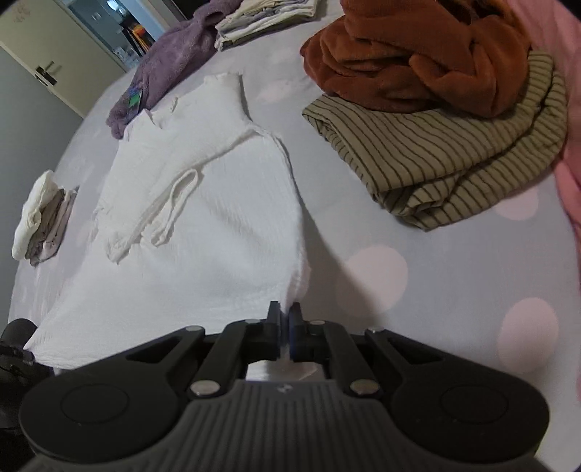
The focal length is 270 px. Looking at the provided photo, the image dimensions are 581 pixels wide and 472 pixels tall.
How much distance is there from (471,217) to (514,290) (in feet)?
0.300

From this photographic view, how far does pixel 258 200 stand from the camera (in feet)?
1.151

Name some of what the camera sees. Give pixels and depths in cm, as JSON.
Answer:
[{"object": "rust fleece", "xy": [418, 55], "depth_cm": 19.6}, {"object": "white garment", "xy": [203, 225], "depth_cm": 36.4}, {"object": "purple garment", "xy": [171, 58], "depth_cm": 59.7}, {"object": "bed sheet", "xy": [454, 276], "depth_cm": 23.1}, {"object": "striped olive garment", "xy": [454, 153], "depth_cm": 22.0}]

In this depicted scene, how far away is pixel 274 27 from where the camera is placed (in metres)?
0.548

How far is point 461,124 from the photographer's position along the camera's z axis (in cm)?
22.4

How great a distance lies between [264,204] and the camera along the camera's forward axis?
344 millimetres

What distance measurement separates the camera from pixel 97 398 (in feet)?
0.145

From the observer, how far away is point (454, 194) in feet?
0.780

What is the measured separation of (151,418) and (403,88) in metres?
0.311

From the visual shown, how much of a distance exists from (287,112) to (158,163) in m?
0.270

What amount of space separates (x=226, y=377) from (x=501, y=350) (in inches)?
10.37

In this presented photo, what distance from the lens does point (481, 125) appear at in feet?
0.685

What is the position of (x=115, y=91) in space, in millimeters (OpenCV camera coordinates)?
(-748, -660, 872)

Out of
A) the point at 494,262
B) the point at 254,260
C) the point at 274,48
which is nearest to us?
the point at 494,262

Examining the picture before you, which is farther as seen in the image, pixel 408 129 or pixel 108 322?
pixel 108 322

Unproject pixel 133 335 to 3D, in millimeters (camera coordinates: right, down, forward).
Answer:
(-230, 138, 343)

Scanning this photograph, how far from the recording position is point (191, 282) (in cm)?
33.8

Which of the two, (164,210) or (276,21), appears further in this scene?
(276,21)
